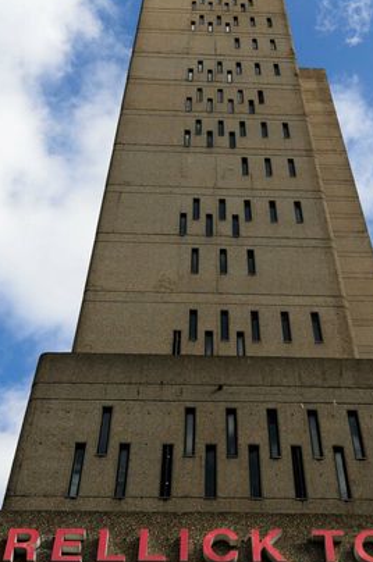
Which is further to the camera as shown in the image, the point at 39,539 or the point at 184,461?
the point at 184,461

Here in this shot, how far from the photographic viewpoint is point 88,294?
98.5ft

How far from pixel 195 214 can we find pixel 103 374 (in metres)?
11.9

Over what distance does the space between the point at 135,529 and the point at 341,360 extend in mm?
11960

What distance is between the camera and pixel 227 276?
3136 centimetres

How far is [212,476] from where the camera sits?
22.2 metres

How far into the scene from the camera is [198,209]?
34.2 meters

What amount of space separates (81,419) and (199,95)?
23593 millimetres

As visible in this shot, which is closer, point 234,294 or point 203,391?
point 203,391

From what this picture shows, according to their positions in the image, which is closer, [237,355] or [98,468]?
[98,468]

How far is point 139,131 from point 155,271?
1028 centimetres

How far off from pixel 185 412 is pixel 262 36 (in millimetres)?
30374

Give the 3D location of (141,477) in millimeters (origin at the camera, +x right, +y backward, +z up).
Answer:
(-1294, -21609, -5666)

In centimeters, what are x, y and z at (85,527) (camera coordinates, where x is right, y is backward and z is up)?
(-199, -1490, -489)

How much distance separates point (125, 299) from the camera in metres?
29.9

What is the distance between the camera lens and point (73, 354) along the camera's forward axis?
81.5 ft

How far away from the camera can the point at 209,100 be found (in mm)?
40913

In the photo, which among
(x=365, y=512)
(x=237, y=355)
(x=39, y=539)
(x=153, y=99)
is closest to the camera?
(x=39, y=539)

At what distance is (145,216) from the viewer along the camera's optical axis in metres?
33.6

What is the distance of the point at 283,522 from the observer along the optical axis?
49.2 feet

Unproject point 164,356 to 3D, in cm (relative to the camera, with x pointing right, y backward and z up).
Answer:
(-70, -2475, -250)

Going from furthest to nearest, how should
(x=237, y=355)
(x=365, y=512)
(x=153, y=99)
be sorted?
1. (x=153, y=99)
2. (x=237, y=355)
3. (x=365, y=512)

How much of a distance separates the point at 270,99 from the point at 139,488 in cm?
2618
